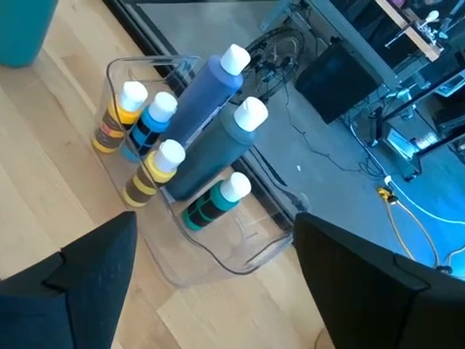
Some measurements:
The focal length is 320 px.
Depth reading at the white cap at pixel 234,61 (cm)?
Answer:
34.5 cm.
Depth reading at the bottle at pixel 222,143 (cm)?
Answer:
32.4 cm.
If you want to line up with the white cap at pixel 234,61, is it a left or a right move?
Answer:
Right.
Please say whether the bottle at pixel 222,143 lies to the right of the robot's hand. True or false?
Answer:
True.
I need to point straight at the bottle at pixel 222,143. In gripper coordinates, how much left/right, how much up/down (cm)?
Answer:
Right 2.3 cm, down 3.1 cm.
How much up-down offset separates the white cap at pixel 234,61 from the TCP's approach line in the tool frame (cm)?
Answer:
Up 4.8 cm.
